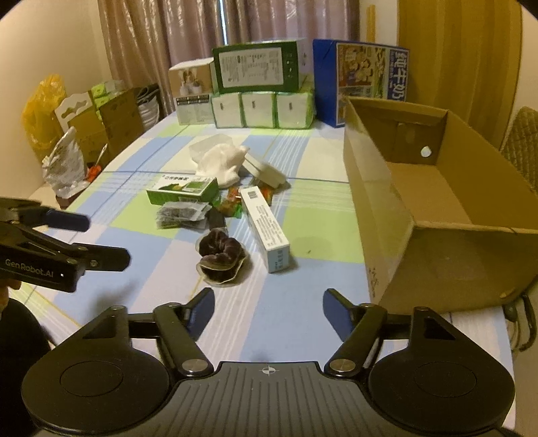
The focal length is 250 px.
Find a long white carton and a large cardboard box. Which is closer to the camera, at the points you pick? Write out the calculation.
Long white carton: pixel (273, 244), depth ≈ 27.1 cm
Large cardboard box: pixel (447, 216), depth ≈ 33.5 cm
Compare the depths: 27.1 < 33.5
Closer to the camera: long white carton
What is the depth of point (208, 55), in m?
1.302
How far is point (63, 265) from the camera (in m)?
0.123
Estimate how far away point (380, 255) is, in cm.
22.0
